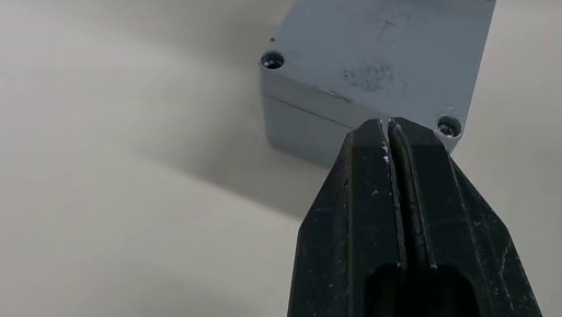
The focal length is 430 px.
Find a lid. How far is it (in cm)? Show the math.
Position in the image: (378, 40)
Opposite edges: (290, 13), (477, 75)
Size in the image = sqrt((477 - 290)^2 + (75 - 13)^2) = 197 px
Physical size: about 7.4 cm
Depth = focal length * physical size / size in the image = 430 * 7.4 / 197 = 16.2 cm
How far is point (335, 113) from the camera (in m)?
0.15
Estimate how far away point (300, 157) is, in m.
0.19
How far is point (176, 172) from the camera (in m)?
0.18
